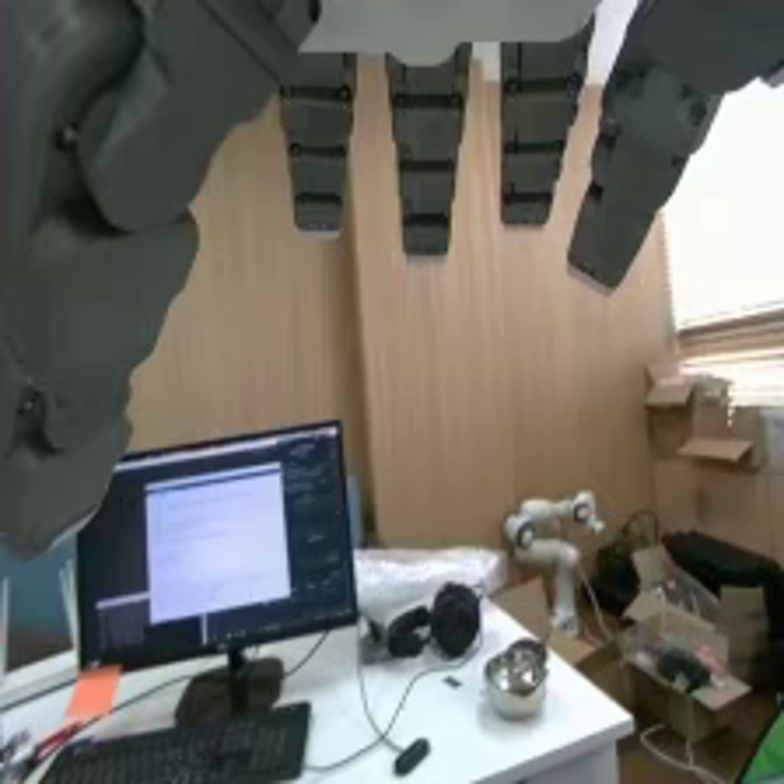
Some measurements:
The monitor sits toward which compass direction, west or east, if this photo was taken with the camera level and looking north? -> West.
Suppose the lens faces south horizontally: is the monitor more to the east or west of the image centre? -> East.
